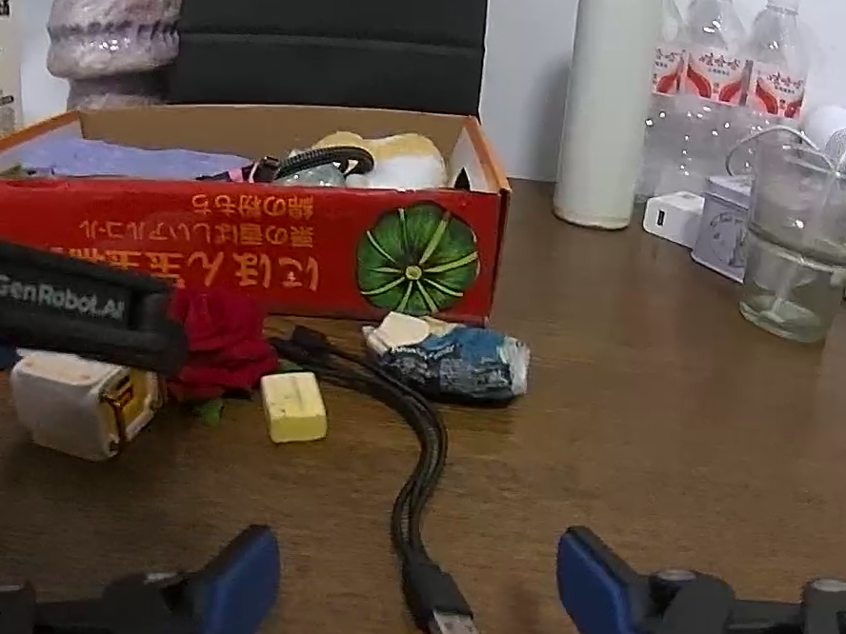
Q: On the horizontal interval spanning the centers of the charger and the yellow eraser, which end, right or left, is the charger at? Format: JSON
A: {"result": "left"}
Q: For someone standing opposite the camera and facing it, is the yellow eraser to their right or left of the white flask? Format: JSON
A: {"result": "right"}
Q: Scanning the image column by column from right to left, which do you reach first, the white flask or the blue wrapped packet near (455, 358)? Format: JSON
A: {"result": "the white flask"}
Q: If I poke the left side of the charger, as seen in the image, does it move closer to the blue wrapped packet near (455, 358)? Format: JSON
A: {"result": "yes"}
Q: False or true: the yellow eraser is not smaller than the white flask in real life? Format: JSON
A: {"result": "false"}
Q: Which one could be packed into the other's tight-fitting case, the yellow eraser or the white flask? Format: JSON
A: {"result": "the yellow eraser"}
